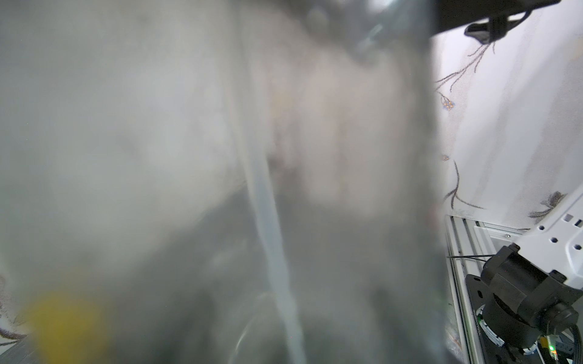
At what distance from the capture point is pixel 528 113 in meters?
0.466

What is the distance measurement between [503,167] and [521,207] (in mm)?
118

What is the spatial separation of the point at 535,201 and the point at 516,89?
0.279m

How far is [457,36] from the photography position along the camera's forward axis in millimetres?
462

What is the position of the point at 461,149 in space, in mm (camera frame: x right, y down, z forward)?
(438, -75, 540)

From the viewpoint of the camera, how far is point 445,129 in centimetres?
53.6

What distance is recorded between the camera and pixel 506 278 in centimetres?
27.8

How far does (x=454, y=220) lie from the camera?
22.91 inches

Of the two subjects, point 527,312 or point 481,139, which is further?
point 481,139

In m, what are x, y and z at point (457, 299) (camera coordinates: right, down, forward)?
(0.307, 0.213, 0.386)

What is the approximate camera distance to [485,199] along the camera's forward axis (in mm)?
561

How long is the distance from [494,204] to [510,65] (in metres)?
0.328

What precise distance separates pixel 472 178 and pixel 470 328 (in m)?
0.372

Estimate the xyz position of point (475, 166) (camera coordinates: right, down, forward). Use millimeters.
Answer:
(478, -34, 541)

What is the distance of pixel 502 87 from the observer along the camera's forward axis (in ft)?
1.528

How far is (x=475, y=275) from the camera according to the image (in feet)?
1.402

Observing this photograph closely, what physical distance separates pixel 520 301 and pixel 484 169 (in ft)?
1.253

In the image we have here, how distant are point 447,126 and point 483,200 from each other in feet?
0.734

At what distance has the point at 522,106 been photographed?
466 mm
